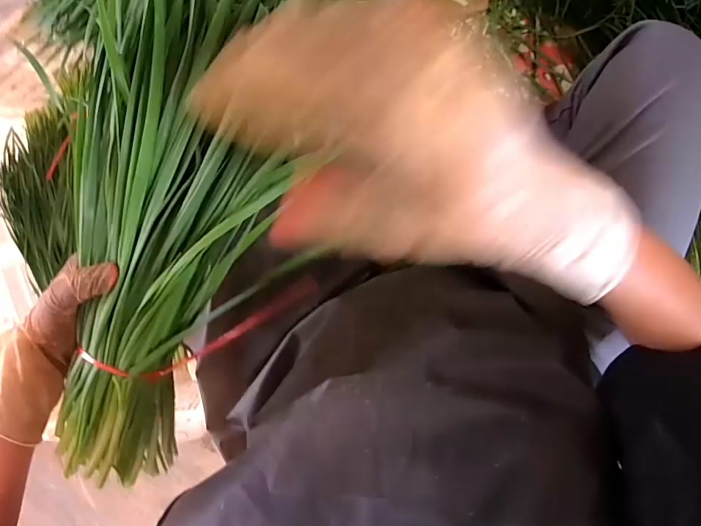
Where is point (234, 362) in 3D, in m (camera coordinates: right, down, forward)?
(-0.120, 0.105, 0.454)

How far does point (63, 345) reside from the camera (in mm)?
293

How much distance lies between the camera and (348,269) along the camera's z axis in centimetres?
45.5

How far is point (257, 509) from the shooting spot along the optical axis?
21.6 cm

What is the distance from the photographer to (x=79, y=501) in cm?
115.1

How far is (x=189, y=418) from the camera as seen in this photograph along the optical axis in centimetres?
57.4

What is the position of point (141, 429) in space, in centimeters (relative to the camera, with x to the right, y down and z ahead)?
(-15.7, 13.1, 30.5)

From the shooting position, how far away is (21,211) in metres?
0.703

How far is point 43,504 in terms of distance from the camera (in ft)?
3.614

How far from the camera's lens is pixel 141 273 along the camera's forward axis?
275 millimetres

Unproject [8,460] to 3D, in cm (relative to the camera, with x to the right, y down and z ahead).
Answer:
(-26.9, 16.5, 26.2)

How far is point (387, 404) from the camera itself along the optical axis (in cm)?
25.5
